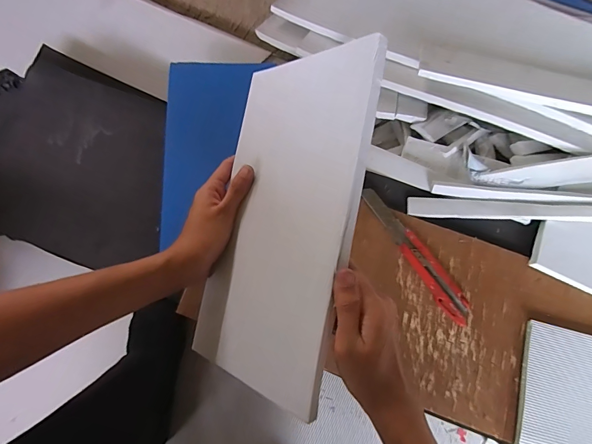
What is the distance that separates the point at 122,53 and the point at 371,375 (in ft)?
2.036

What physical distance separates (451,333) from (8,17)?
0.891 m

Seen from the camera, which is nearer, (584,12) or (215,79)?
(215,79)

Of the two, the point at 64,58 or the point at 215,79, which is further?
the point at 64,58

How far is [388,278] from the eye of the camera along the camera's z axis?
1.619 ft

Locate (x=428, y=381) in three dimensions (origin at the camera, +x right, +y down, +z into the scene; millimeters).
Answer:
(164, 196, 463)

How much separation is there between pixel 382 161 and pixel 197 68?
288 millimetres

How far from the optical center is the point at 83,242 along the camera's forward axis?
50.9 cm

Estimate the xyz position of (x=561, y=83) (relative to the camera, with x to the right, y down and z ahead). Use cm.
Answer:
(36.8, -19.1, 52.0)

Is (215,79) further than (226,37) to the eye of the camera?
No

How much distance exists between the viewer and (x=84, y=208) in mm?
519

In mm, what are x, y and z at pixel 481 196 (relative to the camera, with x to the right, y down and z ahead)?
(247, -34, 502)

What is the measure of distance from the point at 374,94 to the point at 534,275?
0.370 metres

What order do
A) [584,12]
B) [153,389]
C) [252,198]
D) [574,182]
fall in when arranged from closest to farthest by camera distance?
[252,198] → [153,389] → [574,182] → [584,12]

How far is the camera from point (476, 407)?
45.3 cm

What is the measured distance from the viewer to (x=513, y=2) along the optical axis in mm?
605

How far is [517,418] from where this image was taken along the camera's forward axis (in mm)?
446

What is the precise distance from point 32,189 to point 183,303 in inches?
10.38

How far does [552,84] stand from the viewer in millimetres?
519

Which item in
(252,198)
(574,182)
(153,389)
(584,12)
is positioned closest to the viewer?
(252,198)

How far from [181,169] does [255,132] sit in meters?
0.189

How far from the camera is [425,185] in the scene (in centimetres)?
51.6

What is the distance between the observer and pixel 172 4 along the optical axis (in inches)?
27.26
